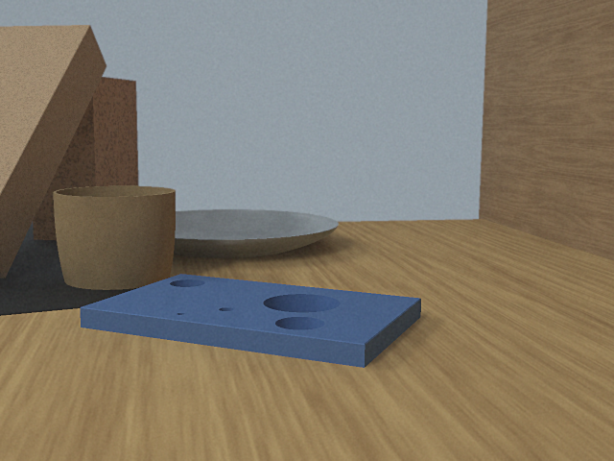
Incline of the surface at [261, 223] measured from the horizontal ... 26°
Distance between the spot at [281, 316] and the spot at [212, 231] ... 35.8 centimetres
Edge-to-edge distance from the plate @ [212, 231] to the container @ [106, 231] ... 2.2 centimetres
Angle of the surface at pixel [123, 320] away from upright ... 0°
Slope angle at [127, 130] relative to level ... 90°
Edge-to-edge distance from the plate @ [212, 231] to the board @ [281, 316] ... 8.2 centimetres
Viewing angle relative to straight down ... 82°
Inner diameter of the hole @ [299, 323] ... 2.6 centimetres
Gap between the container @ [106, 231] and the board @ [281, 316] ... 2.2 centimetres
